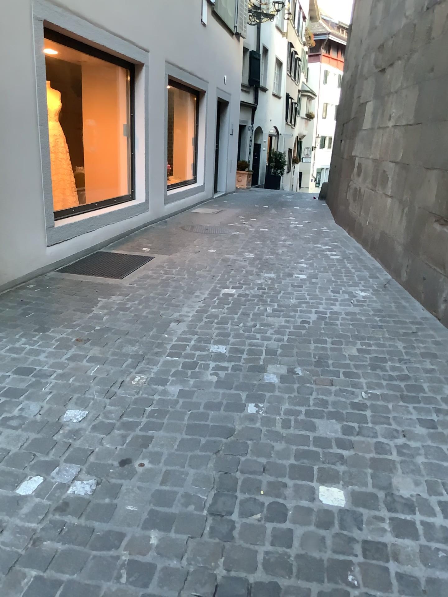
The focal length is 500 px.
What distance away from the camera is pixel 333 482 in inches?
72.4

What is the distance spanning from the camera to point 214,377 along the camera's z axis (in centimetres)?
266

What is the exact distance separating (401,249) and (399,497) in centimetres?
308

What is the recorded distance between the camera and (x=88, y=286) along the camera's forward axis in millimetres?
4094

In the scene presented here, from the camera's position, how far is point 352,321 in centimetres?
344

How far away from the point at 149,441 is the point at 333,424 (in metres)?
0.82

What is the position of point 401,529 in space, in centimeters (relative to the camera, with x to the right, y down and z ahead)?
(59, 78, 163)

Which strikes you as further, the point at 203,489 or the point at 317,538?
the point at 203,489

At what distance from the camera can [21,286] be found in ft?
13.1

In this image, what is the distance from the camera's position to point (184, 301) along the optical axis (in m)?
3.87

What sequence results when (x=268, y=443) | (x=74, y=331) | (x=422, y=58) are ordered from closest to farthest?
(x=268, y=443), (x=74, y=331), (x=422, y=58)

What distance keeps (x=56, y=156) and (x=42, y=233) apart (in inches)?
28.4

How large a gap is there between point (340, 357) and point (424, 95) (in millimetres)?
2706

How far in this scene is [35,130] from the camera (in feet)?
12.7

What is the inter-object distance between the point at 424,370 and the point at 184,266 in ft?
8.99

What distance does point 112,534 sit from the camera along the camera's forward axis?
161 cm

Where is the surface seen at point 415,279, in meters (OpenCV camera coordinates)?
(1.58, -0.10, 4.08)

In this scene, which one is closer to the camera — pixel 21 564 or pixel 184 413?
pixel 21 564

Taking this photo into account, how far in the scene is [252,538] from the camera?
1.59 meters

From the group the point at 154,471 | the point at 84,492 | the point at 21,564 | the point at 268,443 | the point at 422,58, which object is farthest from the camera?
the point at 422,58

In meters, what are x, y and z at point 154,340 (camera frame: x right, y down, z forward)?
(-0.43, 0.31, 3.12)

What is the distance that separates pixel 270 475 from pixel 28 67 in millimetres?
3497

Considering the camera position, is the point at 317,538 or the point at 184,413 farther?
the point at 184,413
